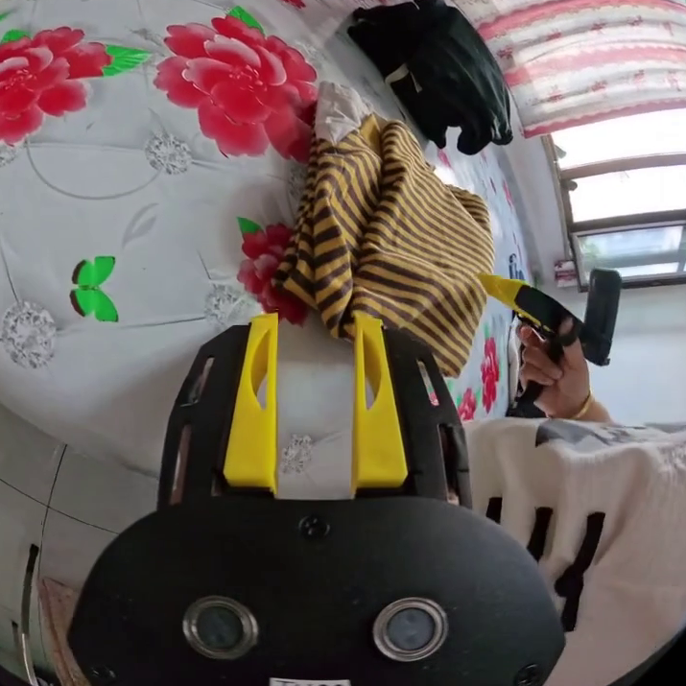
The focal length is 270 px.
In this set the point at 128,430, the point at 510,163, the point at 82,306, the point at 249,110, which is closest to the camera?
the point at 82,306

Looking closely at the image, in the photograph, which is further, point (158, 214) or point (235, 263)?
point (235, 263)

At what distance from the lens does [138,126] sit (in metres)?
0.130

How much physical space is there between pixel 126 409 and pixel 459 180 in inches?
36.64

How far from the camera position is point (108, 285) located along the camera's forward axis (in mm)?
131

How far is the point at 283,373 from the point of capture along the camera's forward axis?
0.775 feet

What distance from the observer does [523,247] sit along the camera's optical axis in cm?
201.4

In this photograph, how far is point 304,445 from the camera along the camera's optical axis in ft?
0.822

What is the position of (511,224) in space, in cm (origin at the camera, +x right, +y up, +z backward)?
(120.0, 79.6, -156.2)

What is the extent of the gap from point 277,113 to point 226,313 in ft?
0.775

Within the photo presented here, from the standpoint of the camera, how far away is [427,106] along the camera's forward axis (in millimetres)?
449

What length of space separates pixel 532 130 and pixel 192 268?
2.461 metres

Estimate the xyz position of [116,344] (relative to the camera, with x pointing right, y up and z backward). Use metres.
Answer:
(-0.146, -0.005, -0.136)

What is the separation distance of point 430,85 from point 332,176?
435 mm

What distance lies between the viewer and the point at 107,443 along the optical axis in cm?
13.6

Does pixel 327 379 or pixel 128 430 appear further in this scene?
pixel 327 379

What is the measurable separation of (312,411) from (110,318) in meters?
0.192

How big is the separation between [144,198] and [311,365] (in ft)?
0.675

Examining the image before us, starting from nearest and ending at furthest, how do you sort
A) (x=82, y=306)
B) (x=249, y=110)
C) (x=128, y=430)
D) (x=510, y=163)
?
(x=82, y=306), (x=128, y=430), (x=249, y=110), (x=510, y=163)

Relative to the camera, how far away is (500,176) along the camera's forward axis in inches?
58.82

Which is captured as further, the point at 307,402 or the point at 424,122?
the point at 424,122

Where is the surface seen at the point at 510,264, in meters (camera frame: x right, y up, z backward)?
(0.893, 0.392, -1.229)

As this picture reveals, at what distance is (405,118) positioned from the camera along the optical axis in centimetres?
45.4
